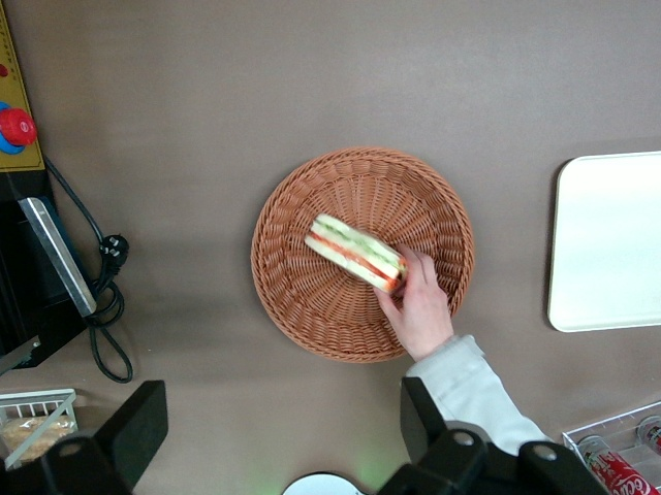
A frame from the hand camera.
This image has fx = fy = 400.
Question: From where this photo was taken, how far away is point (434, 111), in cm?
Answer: 53.5 centimeters.

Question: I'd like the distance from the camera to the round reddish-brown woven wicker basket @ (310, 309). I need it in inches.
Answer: 23.0 inches.

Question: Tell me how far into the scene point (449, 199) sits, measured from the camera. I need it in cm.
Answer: 50.9 centimeters.

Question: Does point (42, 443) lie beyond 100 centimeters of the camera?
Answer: No.

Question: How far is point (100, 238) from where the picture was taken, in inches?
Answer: 21.7 inches.

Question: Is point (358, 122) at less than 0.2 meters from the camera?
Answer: No.

